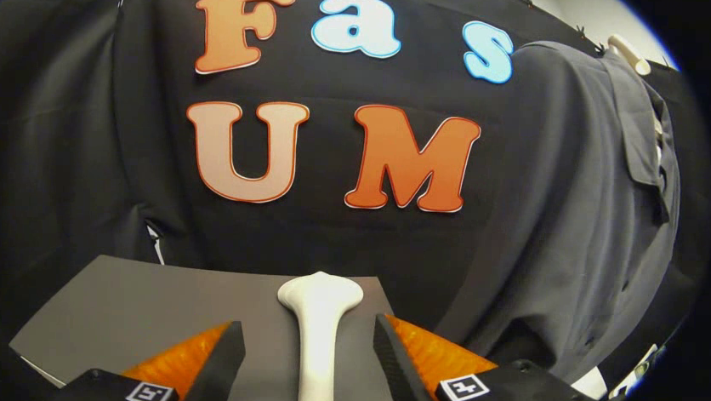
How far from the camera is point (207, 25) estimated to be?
57.8 centimetres

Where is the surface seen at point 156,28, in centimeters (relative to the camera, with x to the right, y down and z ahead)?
(-59.8, -66.1, 54.9)

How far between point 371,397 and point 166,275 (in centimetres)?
37.1

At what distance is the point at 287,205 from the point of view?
824 mm

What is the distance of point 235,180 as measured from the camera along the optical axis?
785mm

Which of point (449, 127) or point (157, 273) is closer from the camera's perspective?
point (157, 273)

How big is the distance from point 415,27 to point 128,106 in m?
0.930

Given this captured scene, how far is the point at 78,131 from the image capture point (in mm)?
487

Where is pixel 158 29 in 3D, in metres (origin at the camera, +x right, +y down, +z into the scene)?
(-0.585, -0.651, 0.552)

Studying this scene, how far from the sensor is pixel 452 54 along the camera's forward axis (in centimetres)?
70.1

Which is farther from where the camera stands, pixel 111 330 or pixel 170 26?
pixel 170 26

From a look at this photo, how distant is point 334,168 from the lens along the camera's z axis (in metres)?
0.787

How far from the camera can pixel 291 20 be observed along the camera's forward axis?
24.36 inches

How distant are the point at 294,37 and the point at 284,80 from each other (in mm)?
156

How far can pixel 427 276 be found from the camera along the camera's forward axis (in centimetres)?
92.8

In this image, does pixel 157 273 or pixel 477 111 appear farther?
pixel 477 111

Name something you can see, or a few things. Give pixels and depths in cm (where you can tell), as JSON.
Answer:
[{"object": "dark grey collared shirt", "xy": [573, 216]}, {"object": "pale hanger", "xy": [628, 53]}, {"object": "grey table", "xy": [139, 310], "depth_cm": 27.1}, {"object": "white garment steamer", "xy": [318, 352], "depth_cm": 24.4}]

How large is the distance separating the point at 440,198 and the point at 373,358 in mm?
653
